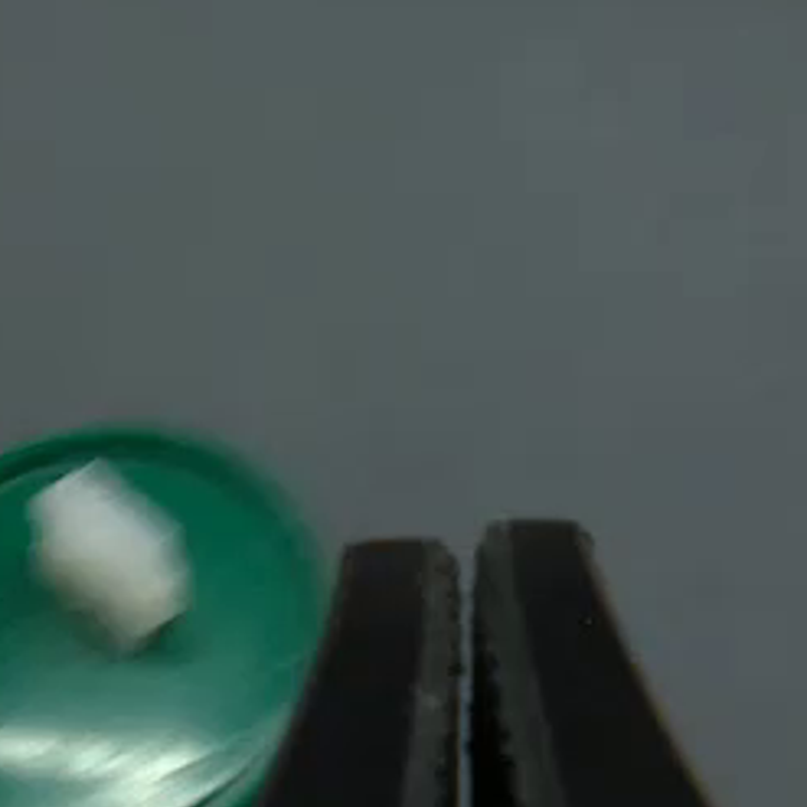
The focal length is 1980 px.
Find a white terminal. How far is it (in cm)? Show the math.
Position in the image: (112, 557)
Edges: (47, 489), (174, 617)
Size in pixels = √((174 − 47)² + (617 − 489)²) = 180 px
Real size ≈ 3.5 cm
Distance = focal length × real size / size in pixels = 1980 × 3.5 / 180 = 38.5 cm
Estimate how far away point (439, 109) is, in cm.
44.7
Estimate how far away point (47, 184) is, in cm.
43.8
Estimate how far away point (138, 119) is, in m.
0.45
